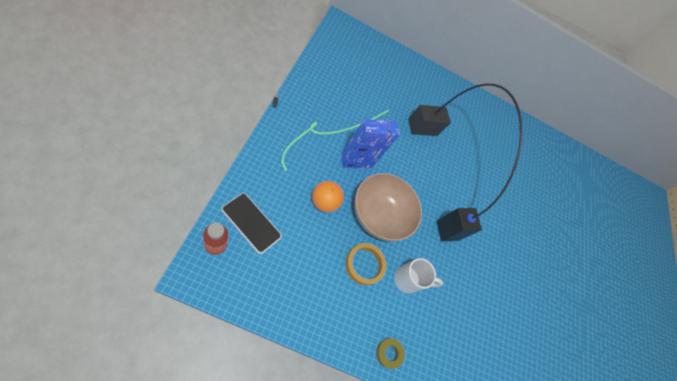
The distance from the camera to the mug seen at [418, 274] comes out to 34.9 inches.
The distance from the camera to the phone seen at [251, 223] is 32.0 inches.
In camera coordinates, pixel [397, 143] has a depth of 41.3 inches.
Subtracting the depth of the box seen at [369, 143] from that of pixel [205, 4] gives 50.9 inches.
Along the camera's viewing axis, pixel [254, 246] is 31.3 inches out.
